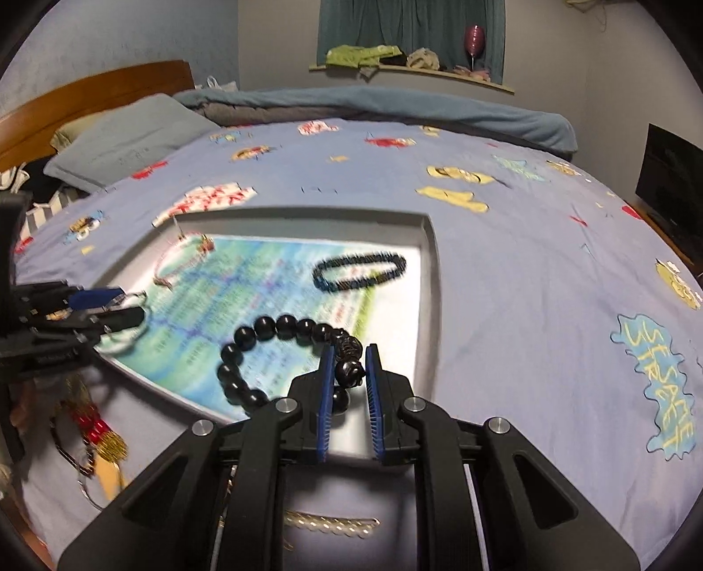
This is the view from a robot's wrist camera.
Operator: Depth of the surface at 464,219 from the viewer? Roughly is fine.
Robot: 29 centimetres
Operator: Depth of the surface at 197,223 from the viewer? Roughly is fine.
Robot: 27 centimetres
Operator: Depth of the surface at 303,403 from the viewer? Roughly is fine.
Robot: 8 centimetres
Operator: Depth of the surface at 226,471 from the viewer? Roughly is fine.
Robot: 6 centimetres
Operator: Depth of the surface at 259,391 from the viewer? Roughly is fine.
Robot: 13 centimetres
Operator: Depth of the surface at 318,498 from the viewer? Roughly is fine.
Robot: 9 centimetres
